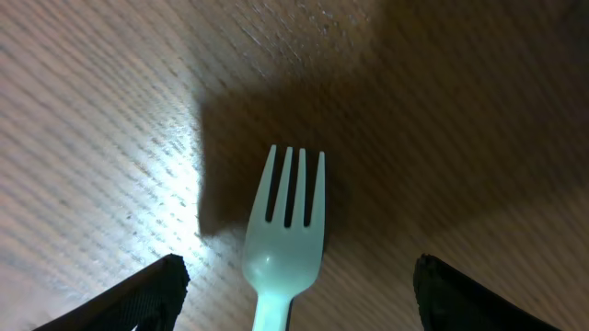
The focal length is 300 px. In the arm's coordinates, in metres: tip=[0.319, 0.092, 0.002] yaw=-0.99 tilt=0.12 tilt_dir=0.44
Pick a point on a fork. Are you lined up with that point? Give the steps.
Fork: pixel (282, 249)
Where the gripper would land: (293, 271)
Gap right in the image ≈ -0.003 m
Gap up in the image ≈ 0.008 m
Image right, in the arm's axes = (cos(yaw), sin(yaw)) = (cos(-0.99), sin(-0.99)) = (0.549, -0.836)
Image up, in the arm's axes = (-sin(yaw), cos(yaw)) = (0.836, 0.549)
Move = gap right * image right + gap up * image up = -0.003 * (0.549, -0.836) + 0.008 * (0.836, 0.549) = (0.005, 0.007) m
New position = tip + move = (0.319, 0.092) + (0.005, 0.007) = (0.324, 0.099) m
Length of the move = sqrt(0.005^2 + 0.007^2) = 0.009 m
Lined up (within 0.02 m)? 0.009 < 0.02, so yes
